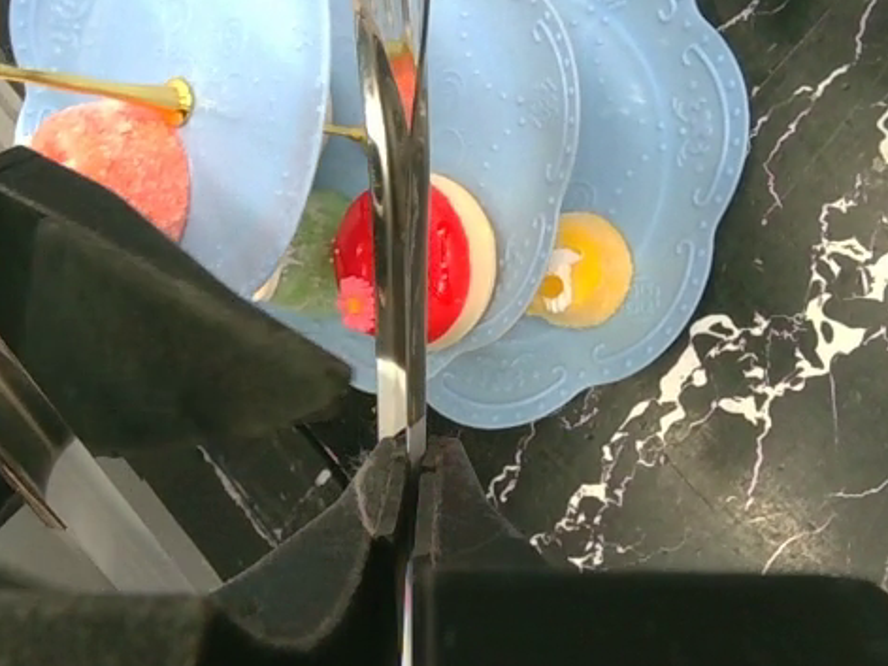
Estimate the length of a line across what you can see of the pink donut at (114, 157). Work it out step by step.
Physical span ≈ 4.4 cm
Edge pixels: (65, 108), (190, 189)
Span in the image = √((190 − 65)² + (189 − 108)²) = 149 px
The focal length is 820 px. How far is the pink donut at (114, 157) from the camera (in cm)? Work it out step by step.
Distance = focal length × physical span ÷ span in the image = 820 × 4.4 ÷ 149 = 24.2 cm
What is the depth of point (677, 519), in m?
0.395
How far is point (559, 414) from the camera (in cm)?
42.1
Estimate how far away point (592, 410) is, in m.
0.412
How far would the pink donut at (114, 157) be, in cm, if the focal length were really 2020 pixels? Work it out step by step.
Distance = focal length × physical span ÷ span in the image = 2020 × 4.4 ÷ 149 = 59.7 cm
